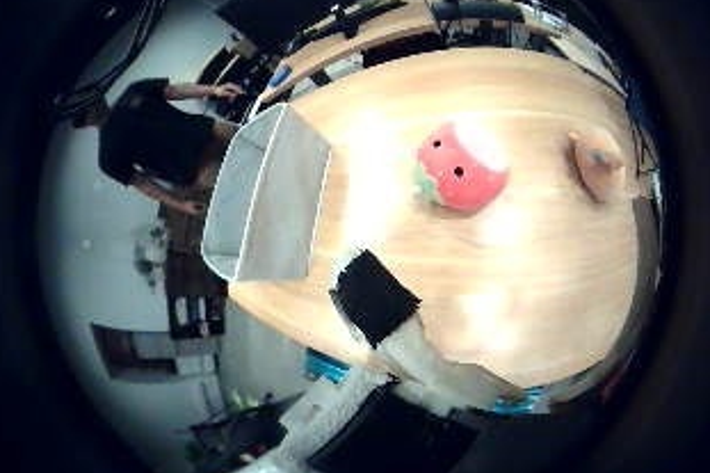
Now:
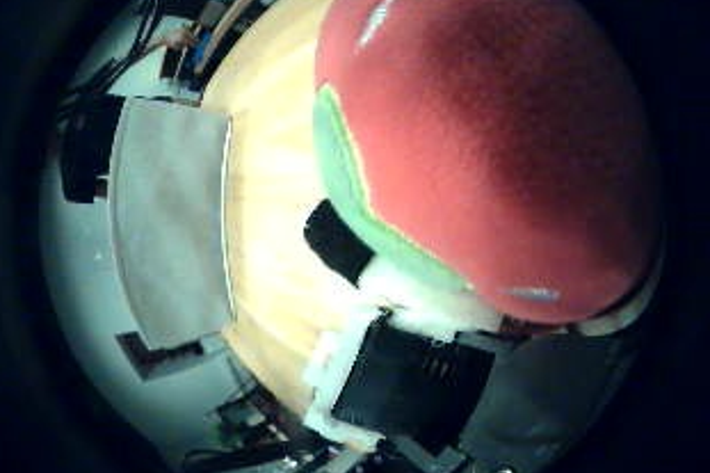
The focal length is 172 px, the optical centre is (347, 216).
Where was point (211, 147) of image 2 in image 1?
[323, 157]
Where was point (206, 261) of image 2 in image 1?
[307, 221]
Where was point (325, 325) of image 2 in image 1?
[405, 231]
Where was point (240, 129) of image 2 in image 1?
[344, 152]
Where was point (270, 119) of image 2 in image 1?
[373, 151]
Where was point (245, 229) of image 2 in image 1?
[348, 201]
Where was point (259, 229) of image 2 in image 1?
[363, 198]
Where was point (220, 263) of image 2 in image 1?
[312, 226]
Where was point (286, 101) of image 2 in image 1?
[383, 146]
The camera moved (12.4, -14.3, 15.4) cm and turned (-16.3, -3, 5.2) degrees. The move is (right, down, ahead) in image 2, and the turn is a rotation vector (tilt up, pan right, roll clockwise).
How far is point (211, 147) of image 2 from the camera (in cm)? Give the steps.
Same point in image 1: (323, 157)
Lens distortion: too large to triangulate
Depth ≈ 17.8 cm
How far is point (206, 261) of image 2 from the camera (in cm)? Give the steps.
Same point in image 1: (307, 221)
Lens distortion: too large to triangulate
Depth ≈ 18.8 cm
